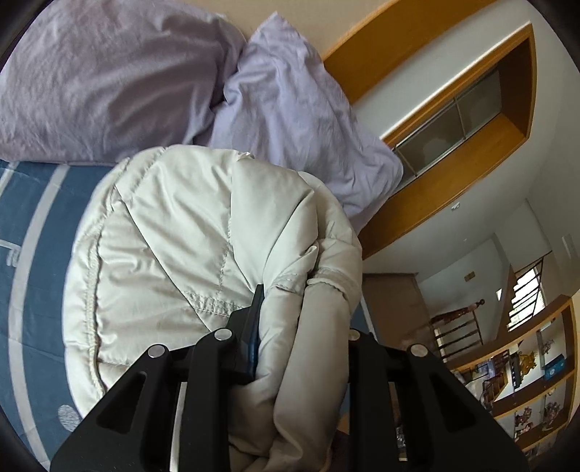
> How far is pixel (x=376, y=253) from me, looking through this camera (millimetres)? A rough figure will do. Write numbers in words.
One thousand six hundred ninety-eight millimetres
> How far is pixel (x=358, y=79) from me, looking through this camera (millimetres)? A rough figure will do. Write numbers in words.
Four hundred sixty-four millimetres
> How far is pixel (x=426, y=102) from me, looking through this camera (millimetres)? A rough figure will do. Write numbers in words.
Five hundred twenty millimetres
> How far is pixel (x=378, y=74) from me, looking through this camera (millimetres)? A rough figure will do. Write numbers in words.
Four hundred fifty-four millimetres
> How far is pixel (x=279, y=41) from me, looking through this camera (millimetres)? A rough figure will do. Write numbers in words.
Three hundred three millimetres
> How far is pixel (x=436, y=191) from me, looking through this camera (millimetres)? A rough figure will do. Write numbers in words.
One thousand two hundred sixty-nine millimetres
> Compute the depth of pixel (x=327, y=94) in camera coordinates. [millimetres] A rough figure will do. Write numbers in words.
Three hundred ninety-eight millimetres
